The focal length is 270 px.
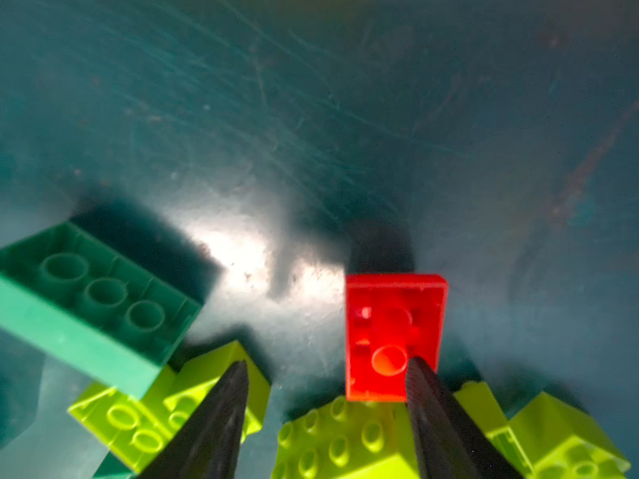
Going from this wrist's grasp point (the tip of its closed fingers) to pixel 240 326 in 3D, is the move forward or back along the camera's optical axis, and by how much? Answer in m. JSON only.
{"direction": "forward", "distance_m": 0.026}

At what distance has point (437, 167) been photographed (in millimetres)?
94

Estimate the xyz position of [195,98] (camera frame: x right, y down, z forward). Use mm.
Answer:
(-42, -44, 88)

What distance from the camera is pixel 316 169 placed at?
0.095 metres

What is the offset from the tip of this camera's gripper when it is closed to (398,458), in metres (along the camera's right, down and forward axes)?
(0.024, 0.023, 0.000)

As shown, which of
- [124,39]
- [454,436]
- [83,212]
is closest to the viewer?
[454,436]

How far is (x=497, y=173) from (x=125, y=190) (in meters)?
0.136

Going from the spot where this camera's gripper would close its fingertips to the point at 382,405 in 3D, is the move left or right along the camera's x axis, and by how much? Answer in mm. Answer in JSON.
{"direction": "right", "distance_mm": 22}

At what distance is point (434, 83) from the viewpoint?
85mm

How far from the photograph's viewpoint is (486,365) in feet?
0.410

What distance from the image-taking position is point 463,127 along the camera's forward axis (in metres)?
0.089

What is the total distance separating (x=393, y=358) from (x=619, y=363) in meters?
0.113

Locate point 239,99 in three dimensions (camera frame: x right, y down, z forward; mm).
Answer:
(-27, -43, 88)

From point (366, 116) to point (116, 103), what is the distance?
85 millimetres

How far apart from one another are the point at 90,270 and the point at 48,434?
0.441 ft

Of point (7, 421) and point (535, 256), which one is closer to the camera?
point (535, 256)

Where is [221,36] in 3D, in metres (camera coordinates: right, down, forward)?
(-0.030, -0.059, 0.081)

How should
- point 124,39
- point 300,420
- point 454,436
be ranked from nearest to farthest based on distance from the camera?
point 454,436
point 124,39
point 300,420

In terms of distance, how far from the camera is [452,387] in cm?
13.1

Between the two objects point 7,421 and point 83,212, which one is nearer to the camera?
point 83,212

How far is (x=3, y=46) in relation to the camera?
3.31 inches

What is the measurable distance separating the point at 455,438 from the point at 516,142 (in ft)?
0.279

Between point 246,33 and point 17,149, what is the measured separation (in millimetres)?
95

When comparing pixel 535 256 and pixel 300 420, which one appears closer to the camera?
pixel 535 256

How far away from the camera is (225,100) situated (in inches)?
3.47

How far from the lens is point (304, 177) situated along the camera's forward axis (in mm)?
97

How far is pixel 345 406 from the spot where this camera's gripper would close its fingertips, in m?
0.033
